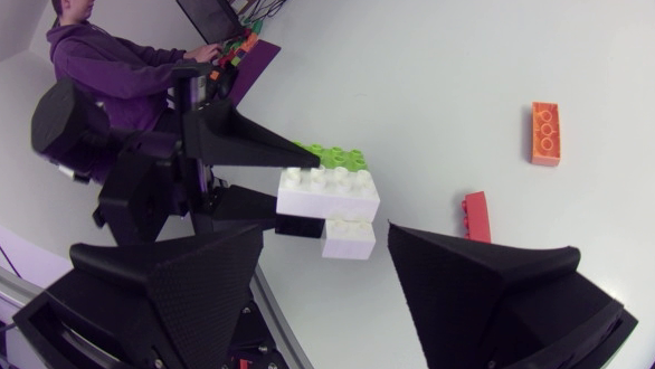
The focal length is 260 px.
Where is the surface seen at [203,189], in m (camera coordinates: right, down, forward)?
(-0.094, 0.005, 0.179)

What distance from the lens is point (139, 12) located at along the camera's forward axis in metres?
1.31

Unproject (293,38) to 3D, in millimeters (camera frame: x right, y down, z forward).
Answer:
(-94, -394, 607)

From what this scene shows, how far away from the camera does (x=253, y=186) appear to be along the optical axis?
1.570 ft

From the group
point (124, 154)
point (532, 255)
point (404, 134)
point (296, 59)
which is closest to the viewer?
point (532, 255)

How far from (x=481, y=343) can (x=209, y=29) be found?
129.2cm

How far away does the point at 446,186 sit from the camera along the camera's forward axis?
0.832 feet

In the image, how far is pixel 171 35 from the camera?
5.185ft

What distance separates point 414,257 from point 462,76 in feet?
0.92

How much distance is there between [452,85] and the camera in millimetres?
280

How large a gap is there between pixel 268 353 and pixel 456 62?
457 millimetres

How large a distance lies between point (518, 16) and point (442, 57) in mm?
151

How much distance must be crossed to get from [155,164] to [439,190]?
0.26 metres

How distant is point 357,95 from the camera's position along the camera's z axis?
0.38 meters

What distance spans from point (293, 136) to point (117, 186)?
1.152 feet

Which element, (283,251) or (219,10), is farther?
(219,10)

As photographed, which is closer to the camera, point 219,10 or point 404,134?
point 404,134

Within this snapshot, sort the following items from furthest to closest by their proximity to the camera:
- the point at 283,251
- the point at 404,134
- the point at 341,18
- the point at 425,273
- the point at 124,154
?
the point at 341,18 → the point at 283,251 → the point at 404,134 → the point at 124,154 → the point at 425,273

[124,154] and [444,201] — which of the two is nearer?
[124,154]

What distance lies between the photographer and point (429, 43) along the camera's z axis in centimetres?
32.1

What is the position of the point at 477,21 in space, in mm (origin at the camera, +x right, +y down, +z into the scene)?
(227, -238, 274)

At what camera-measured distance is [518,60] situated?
224 mm

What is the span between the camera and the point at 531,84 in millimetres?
209
